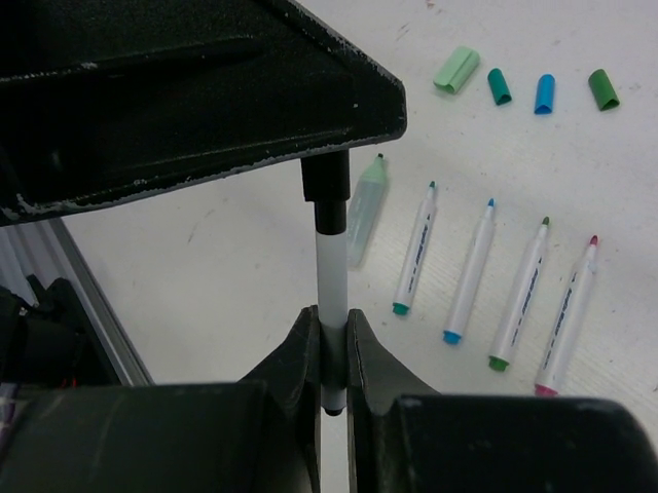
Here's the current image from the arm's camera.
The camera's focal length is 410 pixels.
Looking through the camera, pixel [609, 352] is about 246 mm away.
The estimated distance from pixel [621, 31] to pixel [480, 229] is 196 mm.
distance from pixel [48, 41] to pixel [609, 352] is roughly 297 mm
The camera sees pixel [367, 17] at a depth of 431 mm.
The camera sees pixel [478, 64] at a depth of 355 mm.
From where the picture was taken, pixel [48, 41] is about 71 mm away.
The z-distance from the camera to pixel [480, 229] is 299 mm.
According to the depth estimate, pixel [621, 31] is 313 mm from the camera.
